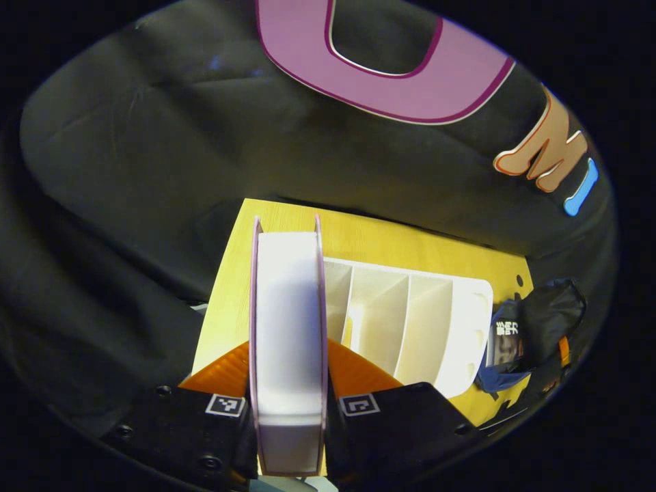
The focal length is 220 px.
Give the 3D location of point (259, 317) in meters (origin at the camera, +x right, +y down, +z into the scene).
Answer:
(-0.035, 0.042, 0.103)

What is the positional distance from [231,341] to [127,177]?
33.4cm

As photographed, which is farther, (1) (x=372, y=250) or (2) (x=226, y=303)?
(1) (x=372, y=250)

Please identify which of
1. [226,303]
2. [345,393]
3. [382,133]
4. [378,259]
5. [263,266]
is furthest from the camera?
[378,259]

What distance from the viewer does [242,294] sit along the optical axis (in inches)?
12.96

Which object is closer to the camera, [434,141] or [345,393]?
[345,393]

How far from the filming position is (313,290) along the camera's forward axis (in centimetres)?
11.5

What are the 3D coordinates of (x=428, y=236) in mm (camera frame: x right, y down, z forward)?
(261, -27, 519)

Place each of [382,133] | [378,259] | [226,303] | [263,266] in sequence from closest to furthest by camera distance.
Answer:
[263,266]
[382,133]
[226,303]
[378,259]

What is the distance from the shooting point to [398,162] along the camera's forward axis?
27.5cm

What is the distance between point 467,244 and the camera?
0.559 metres

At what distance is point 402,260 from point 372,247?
8.1 centimetres

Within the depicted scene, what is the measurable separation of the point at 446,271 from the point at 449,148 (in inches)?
14.41

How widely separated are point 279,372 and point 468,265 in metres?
0.620

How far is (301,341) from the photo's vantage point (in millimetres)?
101

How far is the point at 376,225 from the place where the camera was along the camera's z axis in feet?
1.573

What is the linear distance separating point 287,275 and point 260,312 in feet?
0.090

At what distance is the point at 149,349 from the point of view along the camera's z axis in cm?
31.2

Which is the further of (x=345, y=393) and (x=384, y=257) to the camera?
(x=384, y=257)

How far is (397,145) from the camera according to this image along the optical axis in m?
0.244

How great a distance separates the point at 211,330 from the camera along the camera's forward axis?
282mm

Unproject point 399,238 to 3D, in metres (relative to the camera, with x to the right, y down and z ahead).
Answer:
(0.165, -0.019, 0.483)

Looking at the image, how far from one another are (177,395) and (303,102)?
0.285 meters
